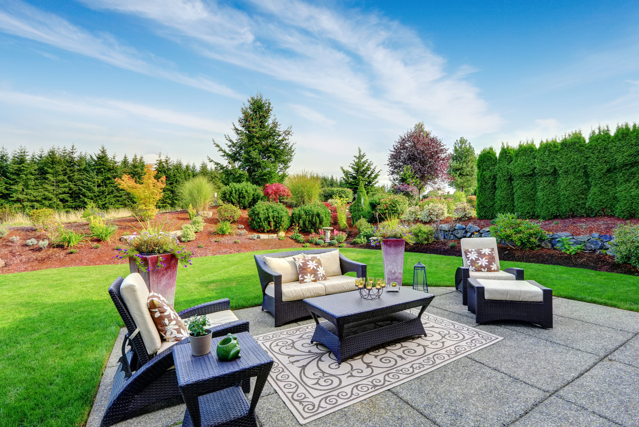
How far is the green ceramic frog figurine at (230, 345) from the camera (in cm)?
161.4
